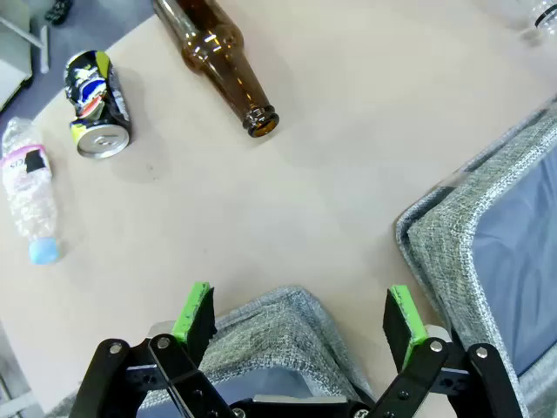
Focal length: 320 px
Taking depth into account, the grey basket marked BOTTLE at (278, 334) and the brown bottle at (222, 65) are 19.4 centimeters apart.
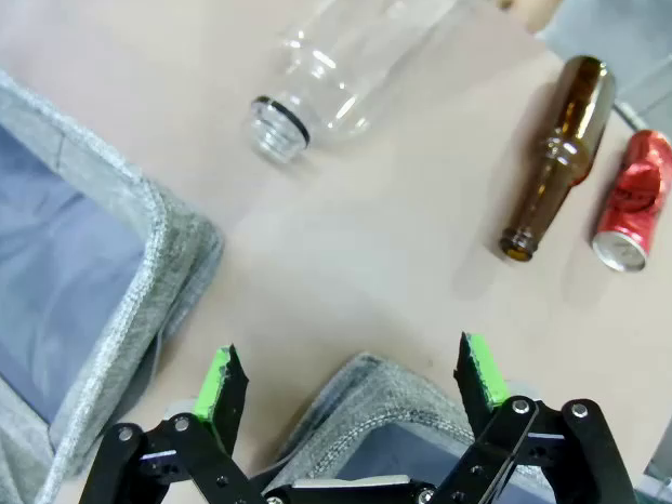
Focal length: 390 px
Taking depth into account, the brown bottle at (560, 153) and the spot at (87, 53) are 37.7 centimeters apart.
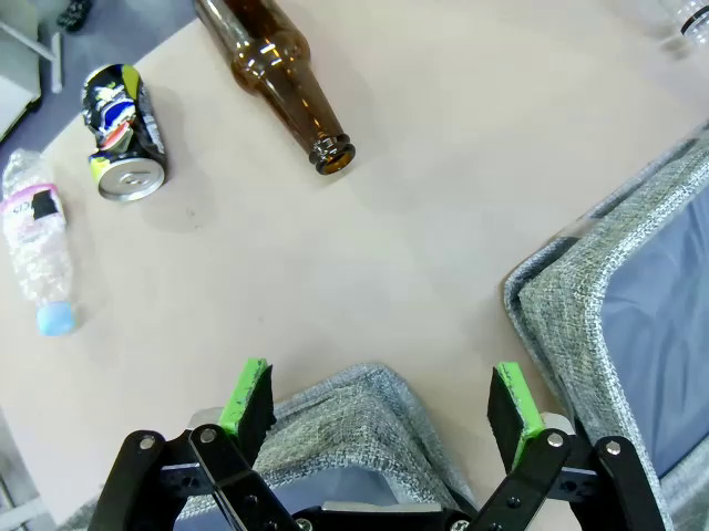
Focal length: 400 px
Taking depth into account, the spot at (437, 392) and the spot at (556, 240) are 11.7 centimeters apart.
